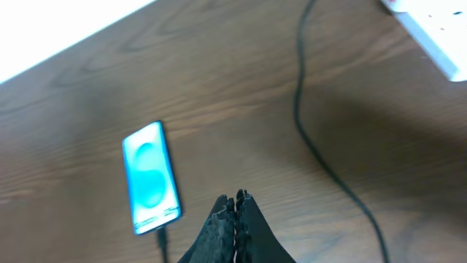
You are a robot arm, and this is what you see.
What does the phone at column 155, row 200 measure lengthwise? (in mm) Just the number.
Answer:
154
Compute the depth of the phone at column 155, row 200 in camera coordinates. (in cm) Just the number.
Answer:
33.3
